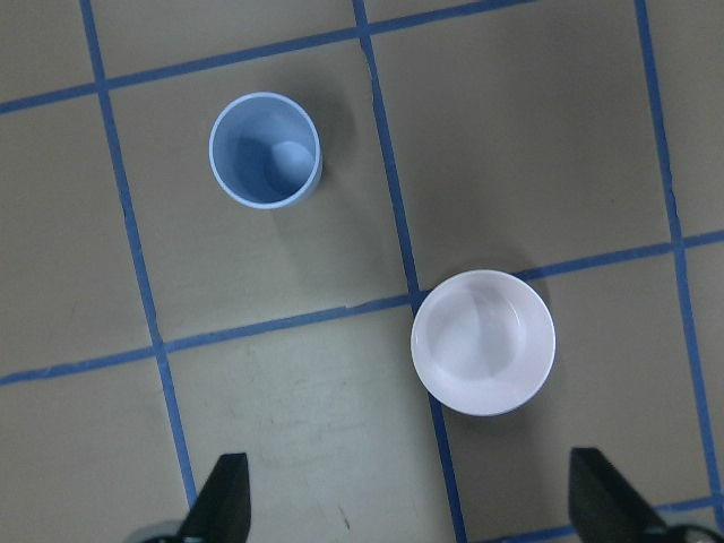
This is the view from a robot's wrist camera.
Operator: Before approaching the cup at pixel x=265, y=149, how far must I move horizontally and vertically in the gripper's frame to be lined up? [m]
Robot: 0.104 m left; 0.132 m up
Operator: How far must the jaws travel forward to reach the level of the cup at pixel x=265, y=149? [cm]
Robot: about 32.2 cm
